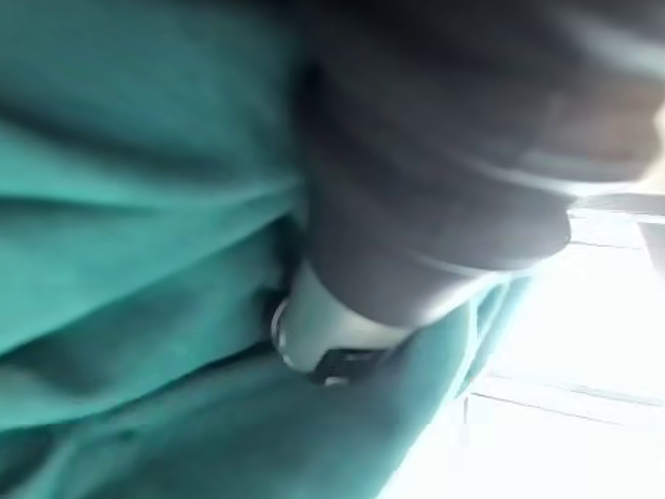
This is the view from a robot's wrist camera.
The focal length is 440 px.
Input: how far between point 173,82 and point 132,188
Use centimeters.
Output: 1.8 centimeters
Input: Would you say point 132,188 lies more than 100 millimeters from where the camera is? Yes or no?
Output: No
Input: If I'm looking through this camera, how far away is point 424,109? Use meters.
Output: 0.061 meters
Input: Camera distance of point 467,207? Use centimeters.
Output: 6.9 centimeters
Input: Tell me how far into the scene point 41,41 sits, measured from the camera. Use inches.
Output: 2.4 inches
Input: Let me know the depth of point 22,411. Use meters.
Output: 0.077 meters
